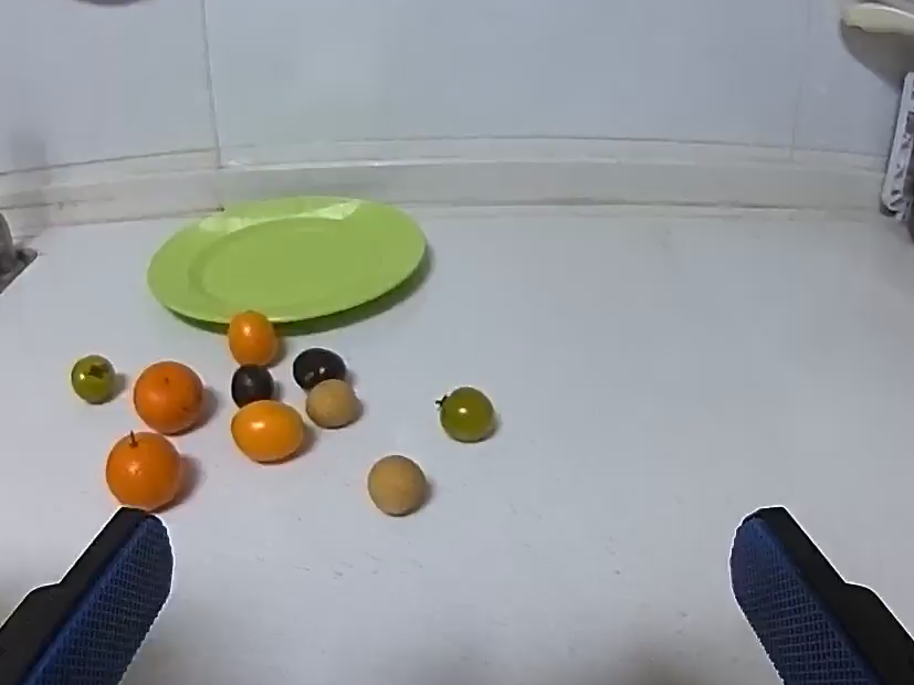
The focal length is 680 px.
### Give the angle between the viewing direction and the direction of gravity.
roughly 57°

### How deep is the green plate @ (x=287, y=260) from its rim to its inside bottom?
roughly 1.5 centimetres

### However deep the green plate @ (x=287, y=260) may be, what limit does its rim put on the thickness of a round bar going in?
roughly 18.7 centimetres

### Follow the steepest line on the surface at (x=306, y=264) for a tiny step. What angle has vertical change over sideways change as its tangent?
roughly 1°

